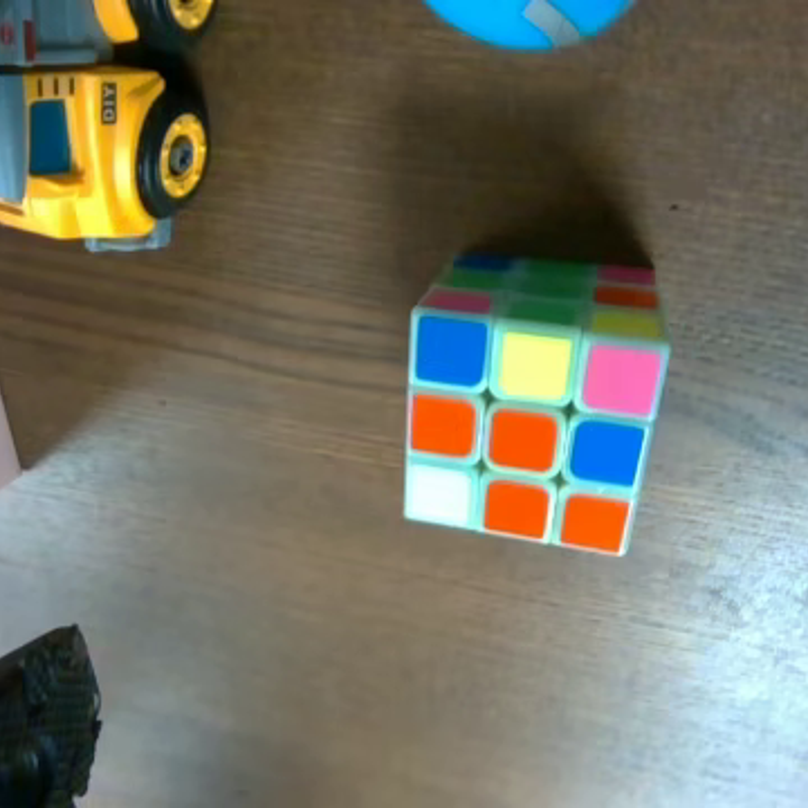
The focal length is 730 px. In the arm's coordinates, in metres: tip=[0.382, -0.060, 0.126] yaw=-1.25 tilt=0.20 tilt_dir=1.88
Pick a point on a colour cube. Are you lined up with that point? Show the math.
Colour cube: at (539, 337)
Where the gripper would land: (515, 415)
Error right in the image ≈ 0.004 m
Error up in the image ≈ 0.020 m
Image right, in the arm's axes = (cos(yaw), sin(yaw)) = (cos(-1.25), sin(-1.25)) = (0.315, -0.949)
Image up, in the arm's axes = (-sin(yaw), cos(yaw)) = (0.949, 0.315)
Move = error right · image right + error up · image up = 0.004 · (0.315, -0.949) + 0.020 · (0.949, 0.315) = (0.020, 0.003) m
Goal = tip + move = (0.382, -0.060) + (0.020, 0.003) = (0.402, -0.057) m
Distance to move = √(0.020² + 0.003²) = 0.02022 m
Lined up (within 0.02 m)? 0.02022 ≥ 0.02, so no
